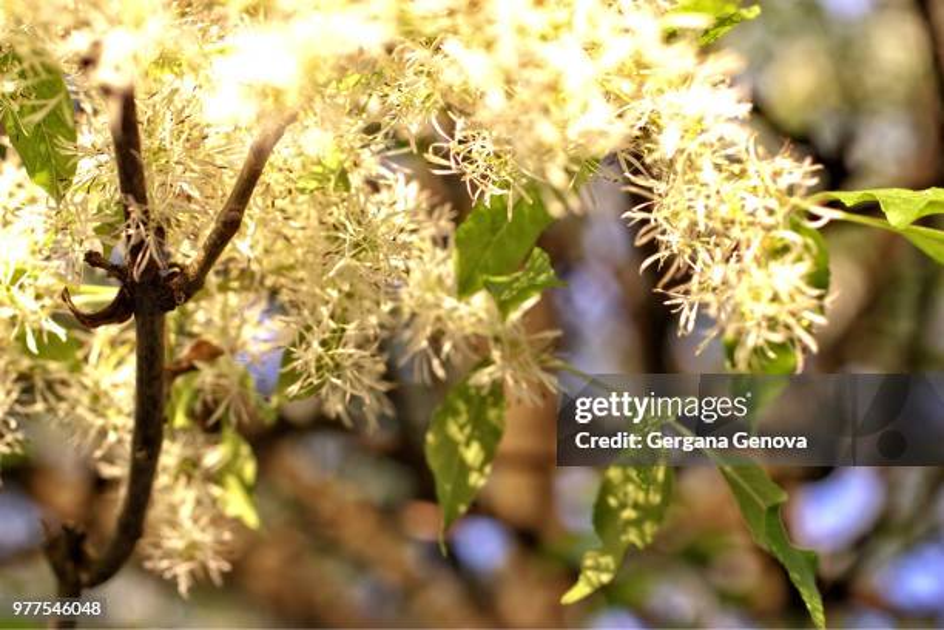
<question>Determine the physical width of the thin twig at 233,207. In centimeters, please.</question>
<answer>0.7 cm.</answer>
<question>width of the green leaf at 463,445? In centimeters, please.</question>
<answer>3.0 cm.</answer>
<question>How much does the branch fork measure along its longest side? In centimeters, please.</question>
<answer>19.3 cm.</answer>
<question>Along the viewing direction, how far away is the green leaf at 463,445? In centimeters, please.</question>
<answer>82.6 cm.</answer>
